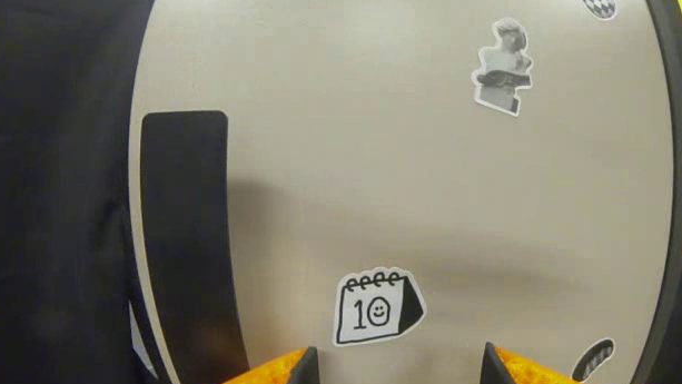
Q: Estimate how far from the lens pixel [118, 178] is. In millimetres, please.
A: Approximately 876 millimetres.
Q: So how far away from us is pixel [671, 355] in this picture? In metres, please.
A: Approximately 0.450 metres.
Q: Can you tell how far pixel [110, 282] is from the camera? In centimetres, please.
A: Approximately 82.3 centimetres.
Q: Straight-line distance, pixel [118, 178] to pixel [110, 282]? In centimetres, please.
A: Approximately 31.6 centimetres.
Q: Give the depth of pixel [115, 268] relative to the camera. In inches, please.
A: Approximately 33.1 inches.
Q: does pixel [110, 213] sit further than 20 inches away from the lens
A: Yes.
